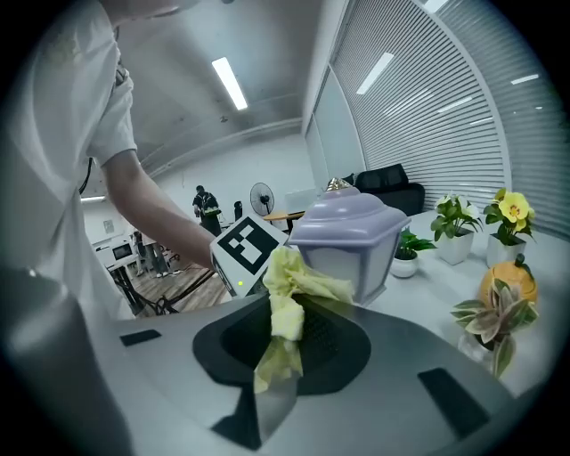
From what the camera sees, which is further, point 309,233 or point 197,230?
point 197,230

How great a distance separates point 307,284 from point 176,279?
280.6 centimetres

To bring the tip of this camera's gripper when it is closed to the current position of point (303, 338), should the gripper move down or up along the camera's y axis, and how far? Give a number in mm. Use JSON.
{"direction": "down", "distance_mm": 37}

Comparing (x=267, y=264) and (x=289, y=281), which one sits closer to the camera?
(x=289, y=281)

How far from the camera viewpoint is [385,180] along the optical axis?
74.2 cm

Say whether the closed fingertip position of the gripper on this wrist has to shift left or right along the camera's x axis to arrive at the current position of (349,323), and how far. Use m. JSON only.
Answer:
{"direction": "right", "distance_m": 0.041}

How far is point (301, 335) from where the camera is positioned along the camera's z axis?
0.282 feet

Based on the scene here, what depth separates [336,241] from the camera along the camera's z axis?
61 mm

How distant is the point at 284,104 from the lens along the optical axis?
2340 mm

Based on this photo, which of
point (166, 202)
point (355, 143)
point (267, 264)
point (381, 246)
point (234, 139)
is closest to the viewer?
point (381, 246)

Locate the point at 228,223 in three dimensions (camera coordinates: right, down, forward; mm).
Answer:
(-1480, -68, 3503)

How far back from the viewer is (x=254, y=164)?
3229mm

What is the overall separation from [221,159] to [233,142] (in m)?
0.582

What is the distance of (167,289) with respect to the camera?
5.243 feet

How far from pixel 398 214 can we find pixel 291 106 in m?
3.539

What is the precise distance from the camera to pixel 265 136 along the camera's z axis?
3.091 meters

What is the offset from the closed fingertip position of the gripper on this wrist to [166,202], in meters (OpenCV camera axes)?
(-0.175, -0.089, 0.065)

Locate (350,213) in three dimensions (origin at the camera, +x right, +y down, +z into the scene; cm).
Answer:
(3.5, -0.6, 6.5)

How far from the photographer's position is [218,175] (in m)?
3.277

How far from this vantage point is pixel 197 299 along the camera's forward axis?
139.5cm

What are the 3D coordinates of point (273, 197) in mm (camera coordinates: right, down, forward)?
(-227, -725, 3369)

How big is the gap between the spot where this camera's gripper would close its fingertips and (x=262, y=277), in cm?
3.9

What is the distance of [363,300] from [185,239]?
22.2cm

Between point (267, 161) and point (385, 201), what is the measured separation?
3068mm

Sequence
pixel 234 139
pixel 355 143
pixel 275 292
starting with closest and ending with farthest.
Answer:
pixel 275 292 < pixel 355 143 < pixel 234 139

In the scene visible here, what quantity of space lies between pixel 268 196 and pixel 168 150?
125.71 inches

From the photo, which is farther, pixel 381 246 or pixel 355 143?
pixel 355 143
